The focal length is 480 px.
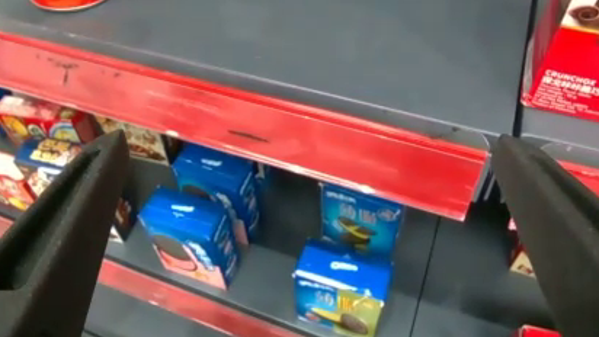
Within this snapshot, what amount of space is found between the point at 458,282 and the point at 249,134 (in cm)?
48.9

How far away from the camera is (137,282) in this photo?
736 mm

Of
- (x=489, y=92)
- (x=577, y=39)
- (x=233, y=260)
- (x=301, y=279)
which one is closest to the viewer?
(x=577, y=39)

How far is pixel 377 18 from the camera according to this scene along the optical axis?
0.30m

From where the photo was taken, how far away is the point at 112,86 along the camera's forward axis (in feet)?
0.97

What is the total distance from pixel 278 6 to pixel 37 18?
0.17m

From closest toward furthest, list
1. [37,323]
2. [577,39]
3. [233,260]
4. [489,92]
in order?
[37,323] < [577,39] < [489,92] < [233,260]

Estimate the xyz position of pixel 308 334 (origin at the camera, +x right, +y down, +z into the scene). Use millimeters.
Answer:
(12, 221, 635)

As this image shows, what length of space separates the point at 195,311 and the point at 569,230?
26.97 inches

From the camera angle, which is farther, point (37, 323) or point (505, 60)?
point (505, 60)

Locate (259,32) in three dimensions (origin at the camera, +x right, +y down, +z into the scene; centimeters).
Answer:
(-2.5, -8.5, 29.6)

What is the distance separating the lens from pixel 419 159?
0.25 m

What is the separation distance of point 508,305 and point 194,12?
0.56 m

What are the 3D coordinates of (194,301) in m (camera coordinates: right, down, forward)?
(-0.156, 0.196, 0.698)

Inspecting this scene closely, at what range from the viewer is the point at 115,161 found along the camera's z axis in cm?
11.2

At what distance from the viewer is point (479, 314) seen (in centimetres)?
63.6

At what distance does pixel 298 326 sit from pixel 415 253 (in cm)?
19.7

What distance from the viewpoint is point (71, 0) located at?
0.31m

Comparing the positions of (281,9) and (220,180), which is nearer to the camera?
(281,9)

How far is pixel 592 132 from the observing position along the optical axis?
0.23 metres

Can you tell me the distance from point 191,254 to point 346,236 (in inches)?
8.23

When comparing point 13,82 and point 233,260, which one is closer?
point 13,82

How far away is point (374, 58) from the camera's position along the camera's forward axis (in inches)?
10.85
